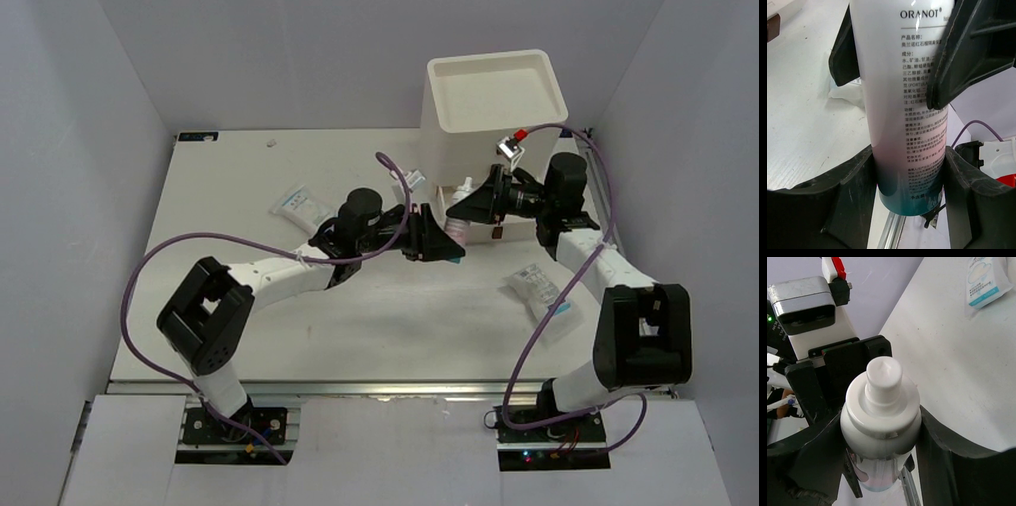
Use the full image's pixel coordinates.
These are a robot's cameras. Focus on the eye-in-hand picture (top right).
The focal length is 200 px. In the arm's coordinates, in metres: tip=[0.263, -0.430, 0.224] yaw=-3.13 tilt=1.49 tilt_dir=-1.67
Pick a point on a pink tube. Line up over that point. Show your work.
Pink tube: pixel (906, 104)
Where the gripper would land: (789, 190)
Offset right in the picture ≈ -0.052 m, after correcting for the viewing angle (in raw pixels, the point is right of the landing spot)
Offset up in the picture ≈ -0.010 m, after correcting for the viewing angle (in raw pixels, the point is above the landing spot)
Picture right, in the arm's axes = (cos(yaw), sin(yaw)) = (cos(-3.13), sin(-3.13)) = (-1.000, -0.012)
Picture up, in the arm's axes = (-sin(yaw), cos(yaw)) = (0.012, -1.000)
Move = offset right × picture right + offset up × picture up = -0.052 × (-1.000, -0.012) + (-0.010) × (0.012, -1.000) = (0.052, 0.011) m
Goal = tip + move = (0.263, -0.430) + (0.052, 0.011) = (0.315, -0.419) m
Distance to move = √(0.052² + 0.011²) = 0.053 m
Already lined up (within 0.02 m)? 0.053 ≥ 0.02, so no
